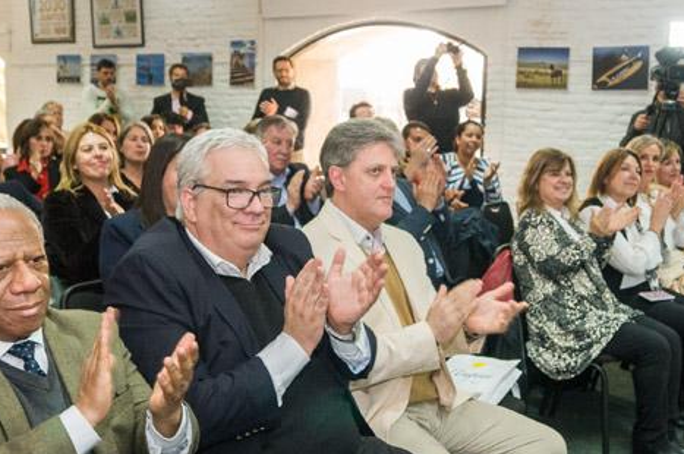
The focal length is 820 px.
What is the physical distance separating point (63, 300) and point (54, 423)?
155 centimetres

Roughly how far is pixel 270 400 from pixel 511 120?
6.00 m

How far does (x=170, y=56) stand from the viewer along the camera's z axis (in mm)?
9572

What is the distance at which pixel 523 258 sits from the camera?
3506mm

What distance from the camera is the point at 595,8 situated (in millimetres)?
6815

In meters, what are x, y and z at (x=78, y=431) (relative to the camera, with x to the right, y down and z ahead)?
(-0.45, 0.35, 1.37)

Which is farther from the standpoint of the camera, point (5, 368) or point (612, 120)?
point (612, 120)

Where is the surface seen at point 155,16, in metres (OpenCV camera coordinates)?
(-2.18, -2.45, 9.66)

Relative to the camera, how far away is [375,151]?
8.64 feet

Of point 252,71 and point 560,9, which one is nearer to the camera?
point 560,9

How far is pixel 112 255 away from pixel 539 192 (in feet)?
6.06

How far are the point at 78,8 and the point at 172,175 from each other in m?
8.14

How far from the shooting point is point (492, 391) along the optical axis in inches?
107

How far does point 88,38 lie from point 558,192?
26.9 feet

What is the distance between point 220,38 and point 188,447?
316 inches

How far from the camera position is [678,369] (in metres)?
3.66

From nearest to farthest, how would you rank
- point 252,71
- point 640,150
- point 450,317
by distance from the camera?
point 450,317, point 640,150, point 252,71

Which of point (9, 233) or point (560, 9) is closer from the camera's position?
point (9, 233)

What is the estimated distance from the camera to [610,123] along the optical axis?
22.5 ft

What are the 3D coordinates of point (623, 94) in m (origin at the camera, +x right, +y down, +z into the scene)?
(2.29, -1.07, 6.77)

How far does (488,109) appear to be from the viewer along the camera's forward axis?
749 cm

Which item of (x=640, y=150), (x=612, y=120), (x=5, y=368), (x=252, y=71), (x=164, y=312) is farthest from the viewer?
(x=252, y=71)

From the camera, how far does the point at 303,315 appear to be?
71.8 inches
